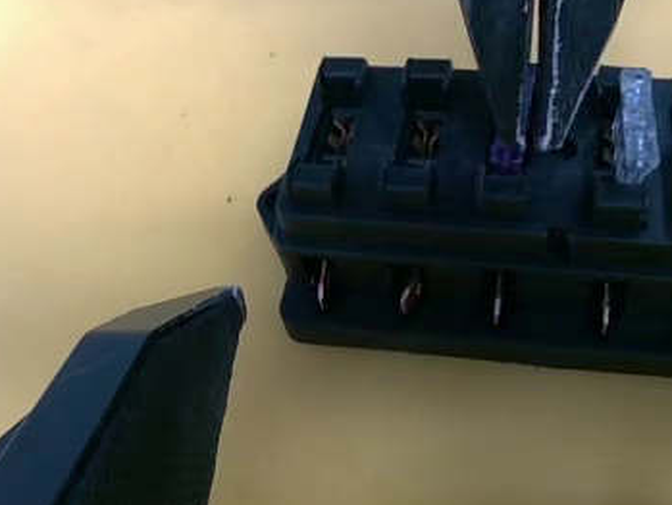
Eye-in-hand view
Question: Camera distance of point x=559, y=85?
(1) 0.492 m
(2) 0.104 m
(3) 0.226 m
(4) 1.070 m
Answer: 2

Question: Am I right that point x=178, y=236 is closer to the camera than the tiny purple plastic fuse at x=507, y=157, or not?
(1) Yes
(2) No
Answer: 2

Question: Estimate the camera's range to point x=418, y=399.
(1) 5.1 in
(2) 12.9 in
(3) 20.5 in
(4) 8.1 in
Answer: 1

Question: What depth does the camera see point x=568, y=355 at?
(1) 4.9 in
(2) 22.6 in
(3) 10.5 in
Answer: 1

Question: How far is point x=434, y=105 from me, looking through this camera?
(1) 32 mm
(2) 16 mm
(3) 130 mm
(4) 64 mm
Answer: 3

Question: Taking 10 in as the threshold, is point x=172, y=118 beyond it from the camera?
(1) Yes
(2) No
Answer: 2

